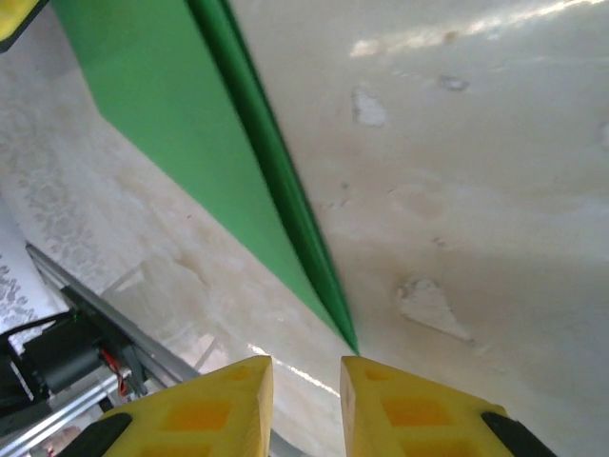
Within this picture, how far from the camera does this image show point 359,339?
10.1 centimetres

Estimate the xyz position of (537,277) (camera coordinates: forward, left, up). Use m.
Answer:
(0.061, -0.038, -0.007)

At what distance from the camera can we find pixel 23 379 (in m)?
0.34

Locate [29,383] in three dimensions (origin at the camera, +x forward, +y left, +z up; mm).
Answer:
(347, 258, -141)

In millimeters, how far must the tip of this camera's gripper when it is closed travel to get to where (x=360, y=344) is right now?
17

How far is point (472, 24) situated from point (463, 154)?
0.062 ft

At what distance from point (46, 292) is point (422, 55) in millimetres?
753

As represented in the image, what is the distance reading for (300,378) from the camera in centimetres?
13.5

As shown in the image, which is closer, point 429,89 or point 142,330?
point 429,89

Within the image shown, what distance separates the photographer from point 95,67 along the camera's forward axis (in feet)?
0.46

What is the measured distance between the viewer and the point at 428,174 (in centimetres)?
6.7

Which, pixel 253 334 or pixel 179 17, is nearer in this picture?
pixel 179 17

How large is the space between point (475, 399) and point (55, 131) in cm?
24.4

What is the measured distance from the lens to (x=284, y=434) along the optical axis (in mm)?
170

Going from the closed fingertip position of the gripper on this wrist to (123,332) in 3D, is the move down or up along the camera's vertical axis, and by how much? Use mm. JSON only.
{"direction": "down", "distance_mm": 56}

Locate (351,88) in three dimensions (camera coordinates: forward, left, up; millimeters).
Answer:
(70, -9, 27)

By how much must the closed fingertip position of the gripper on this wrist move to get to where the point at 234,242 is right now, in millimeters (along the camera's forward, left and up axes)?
(32, 24, 32)

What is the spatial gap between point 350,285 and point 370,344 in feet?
0.06

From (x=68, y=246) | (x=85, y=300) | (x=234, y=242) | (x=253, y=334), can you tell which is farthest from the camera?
(x=85, y=300)

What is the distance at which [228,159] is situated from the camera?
107 mm

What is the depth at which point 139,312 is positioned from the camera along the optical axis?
26.1cm

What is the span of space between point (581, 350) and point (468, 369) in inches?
0.92

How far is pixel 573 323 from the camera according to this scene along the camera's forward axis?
6.0 cm

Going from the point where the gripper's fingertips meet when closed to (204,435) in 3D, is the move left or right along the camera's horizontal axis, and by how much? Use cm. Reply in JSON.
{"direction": "left", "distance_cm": 1.7}

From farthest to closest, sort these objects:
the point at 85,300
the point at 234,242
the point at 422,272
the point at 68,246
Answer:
the point at 85,300 > the point at 68,246 > the point at 234,242 > the point at 422,272
